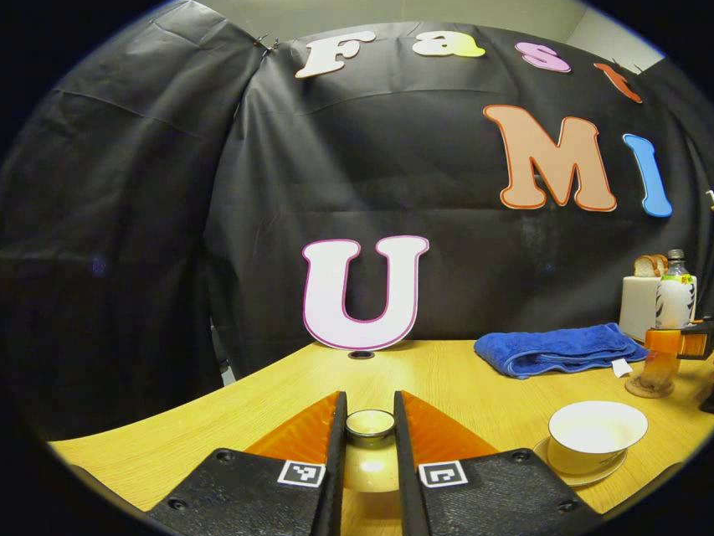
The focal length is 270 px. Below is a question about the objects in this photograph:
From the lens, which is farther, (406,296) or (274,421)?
(406,296)

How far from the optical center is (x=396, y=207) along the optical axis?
0.683m

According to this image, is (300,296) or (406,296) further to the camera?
(300,296)

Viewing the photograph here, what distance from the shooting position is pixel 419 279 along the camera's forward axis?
2.188 feet

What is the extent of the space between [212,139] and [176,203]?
26.9 cm

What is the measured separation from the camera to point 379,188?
0.690 meters

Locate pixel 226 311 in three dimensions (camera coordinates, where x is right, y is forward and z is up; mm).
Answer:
(-366, 677, -133)

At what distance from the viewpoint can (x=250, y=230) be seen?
0.681 meters

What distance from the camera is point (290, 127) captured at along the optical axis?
74.9 centimetres

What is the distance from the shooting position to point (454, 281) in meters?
0.642

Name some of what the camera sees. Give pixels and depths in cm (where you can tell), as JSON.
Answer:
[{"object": "folded blue towel", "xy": [557, 348], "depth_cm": 36.5}, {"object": "pale teacup lid", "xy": [369, 464]}, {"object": "bottle", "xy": [675, 301]}, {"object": "wooden table", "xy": [423, 372], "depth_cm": 43.5}, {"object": "white teacup", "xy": [595, 435]}]

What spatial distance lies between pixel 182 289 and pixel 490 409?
0.736 m

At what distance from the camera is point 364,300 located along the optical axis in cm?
70.6

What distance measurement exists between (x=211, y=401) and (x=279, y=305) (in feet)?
1.378

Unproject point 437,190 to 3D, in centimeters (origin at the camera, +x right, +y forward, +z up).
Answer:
(20.1, 63.3, 22.5)

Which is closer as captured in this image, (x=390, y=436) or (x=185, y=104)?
(x=390, y=436)

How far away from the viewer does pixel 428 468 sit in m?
0.061

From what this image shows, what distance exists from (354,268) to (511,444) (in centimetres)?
60.0
